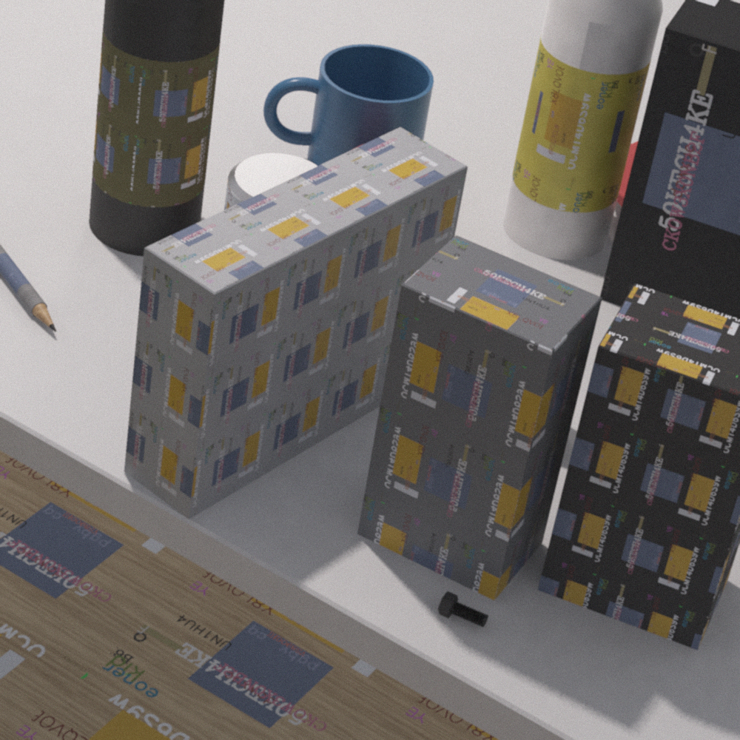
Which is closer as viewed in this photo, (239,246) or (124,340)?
(239,246)

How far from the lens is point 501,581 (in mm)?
1265

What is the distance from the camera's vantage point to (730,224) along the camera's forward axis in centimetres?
145.6

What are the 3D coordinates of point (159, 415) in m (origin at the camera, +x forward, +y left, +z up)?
(1.269, 0.120, -0.026)

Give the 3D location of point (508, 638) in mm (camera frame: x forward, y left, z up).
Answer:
(1247, -78, -151)

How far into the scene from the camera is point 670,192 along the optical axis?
146.1 cm

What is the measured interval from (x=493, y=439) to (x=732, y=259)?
1.080 ft

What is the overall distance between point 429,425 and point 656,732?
8.18 inches

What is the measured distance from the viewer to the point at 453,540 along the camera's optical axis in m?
1.26

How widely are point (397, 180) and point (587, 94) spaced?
0.745 ft

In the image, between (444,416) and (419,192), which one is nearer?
(444,416)

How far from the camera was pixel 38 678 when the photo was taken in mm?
2385

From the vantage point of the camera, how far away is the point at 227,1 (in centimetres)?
179.4

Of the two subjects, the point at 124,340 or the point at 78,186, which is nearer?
the point at 124,340

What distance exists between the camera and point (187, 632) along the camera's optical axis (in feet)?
8.11

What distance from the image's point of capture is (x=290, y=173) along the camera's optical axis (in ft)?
4.50

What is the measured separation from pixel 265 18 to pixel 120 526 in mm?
960
